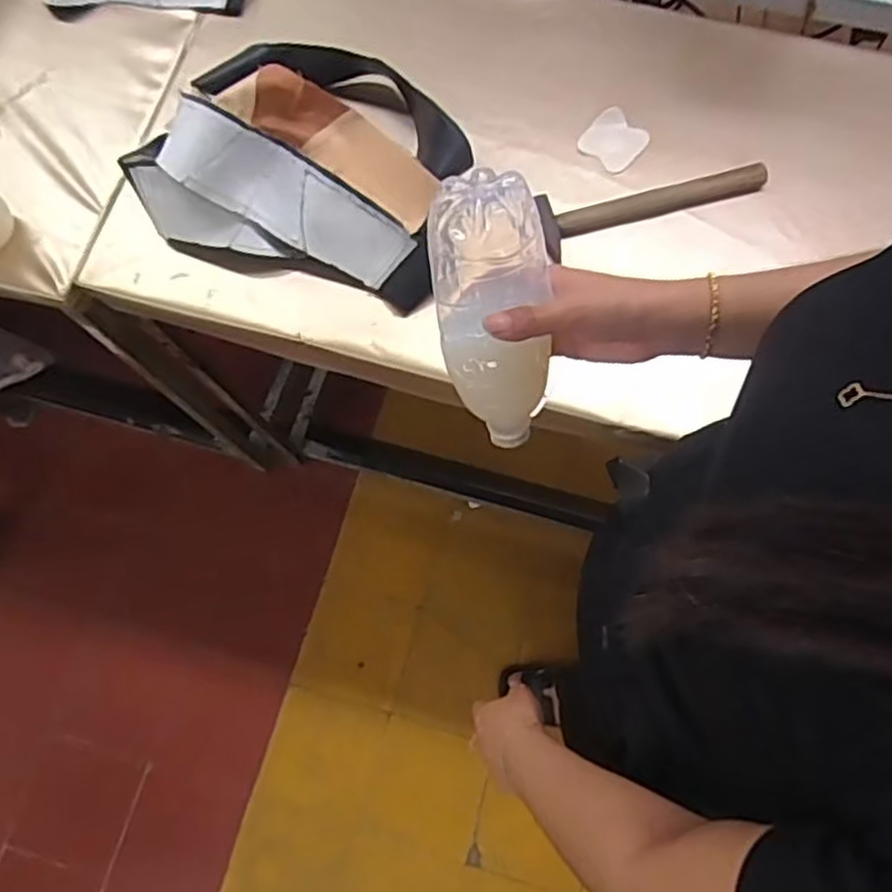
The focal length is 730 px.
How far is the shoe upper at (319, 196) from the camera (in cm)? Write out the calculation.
Opposite edges: (121, 163), (427, 252)
True size ≈ 33.6 cm
Size in pixels = √((427 - 121)² + (252 - 163)²) = 319 px
Depth = focal length × true size / size in pixels = 730 × 33.6 / 319 = 76.9 cm
